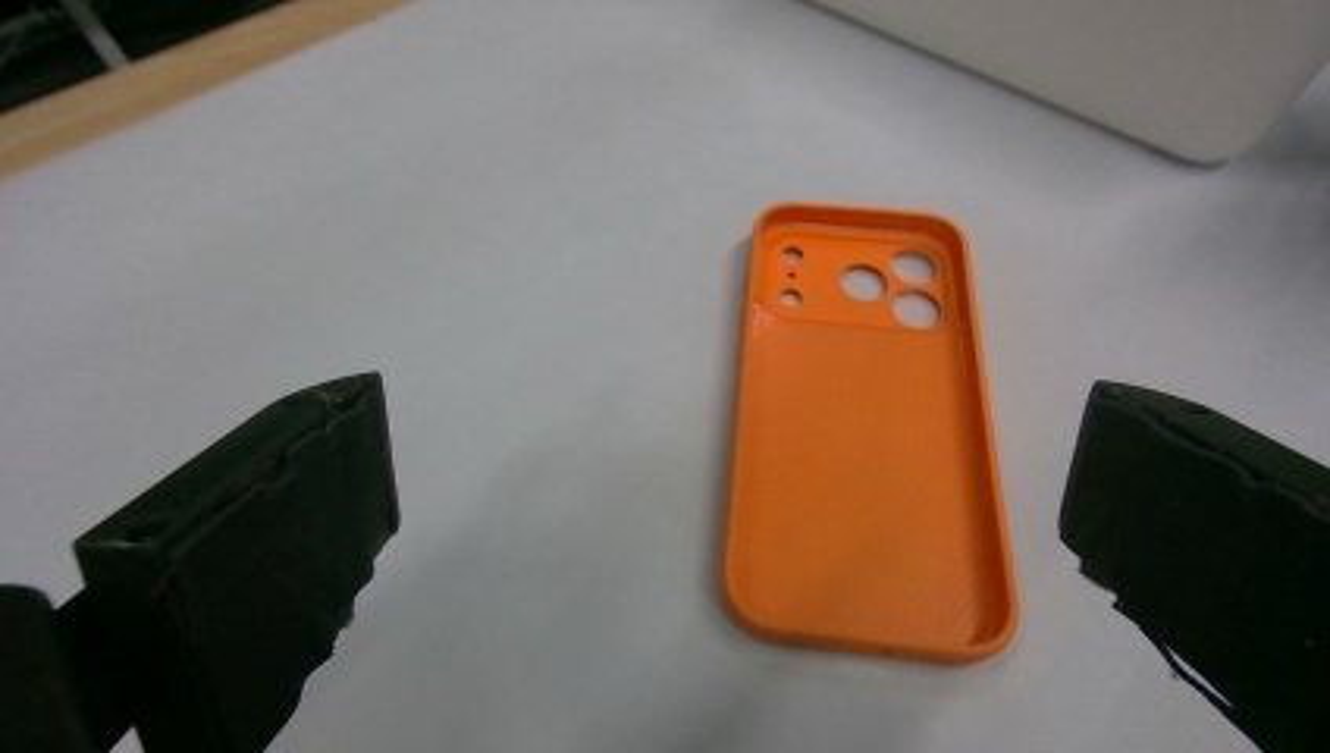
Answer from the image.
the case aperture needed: 7.7 cm
